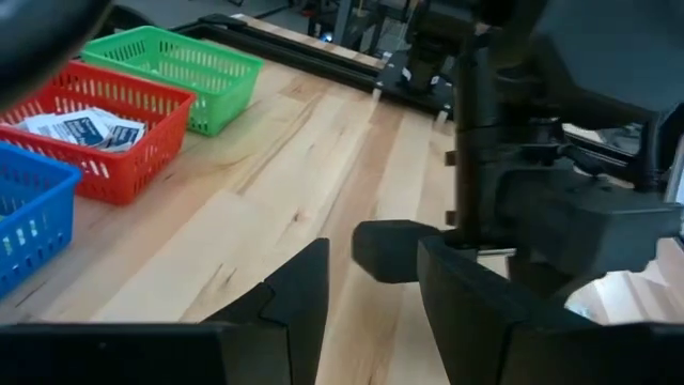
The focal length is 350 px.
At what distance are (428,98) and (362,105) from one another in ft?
0.343

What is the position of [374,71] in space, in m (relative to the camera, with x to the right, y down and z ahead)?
(0.052, -0.213, 0.591)

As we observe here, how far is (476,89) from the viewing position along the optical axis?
0.198m

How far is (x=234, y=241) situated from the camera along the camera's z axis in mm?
267

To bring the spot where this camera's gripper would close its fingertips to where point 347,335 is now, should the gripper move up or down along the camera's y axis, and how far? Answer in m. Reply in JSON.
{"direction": "down", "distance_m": 0.073}

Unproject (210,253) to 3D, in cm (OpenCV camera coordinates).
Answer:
(-9.9, 4.3, 25.3)

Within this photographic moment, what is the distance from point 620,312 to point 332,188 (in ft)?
0.921

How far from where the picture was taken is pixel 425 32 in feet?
1.563

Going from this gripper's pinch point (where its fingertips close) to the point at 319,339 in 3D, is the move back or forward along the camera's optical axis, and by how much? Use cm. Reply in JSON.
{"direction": "back", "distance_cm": 2.3}

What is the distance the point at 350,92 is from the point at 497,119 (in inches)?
14.84

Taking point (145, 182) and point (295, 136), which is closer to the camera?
point (145, 182)

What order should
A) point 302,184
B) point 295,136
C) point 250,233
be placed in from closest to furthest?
point 250,233, point 302,184, point 295,136

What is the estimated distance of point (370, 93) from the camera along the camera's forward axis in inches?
21.88

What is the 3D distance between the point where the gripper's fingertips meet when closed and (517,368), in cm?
5.7

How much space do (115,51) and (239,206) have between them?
242 millimetres

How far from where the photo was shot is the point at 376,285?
0.872 ft

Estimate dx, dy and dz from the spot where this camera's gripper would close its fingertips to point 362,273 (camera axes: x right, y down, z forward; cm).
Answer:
(0.4, 4.1, 16.1)

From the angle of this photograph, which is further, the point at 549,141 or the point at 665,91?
the point at 549,141

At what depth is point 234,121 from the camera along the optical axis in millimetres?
402

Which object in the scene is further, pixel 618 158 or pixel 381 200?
pixel 618 158

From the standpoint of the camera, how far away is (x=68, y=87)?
31.7cm

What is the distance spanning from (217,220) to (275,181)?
0.243 ft

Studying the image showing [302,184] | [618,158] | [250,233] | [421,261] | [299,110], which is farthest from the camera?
[618,158]

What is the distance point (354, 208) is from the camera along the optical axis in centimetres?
33.0

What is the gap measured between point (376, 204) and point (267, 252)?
123 millimetres

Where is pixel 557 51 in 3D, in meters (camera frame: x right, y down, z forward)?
(0.074, -0.050, 0.119)

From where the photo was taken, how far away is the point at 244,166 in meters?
0.341
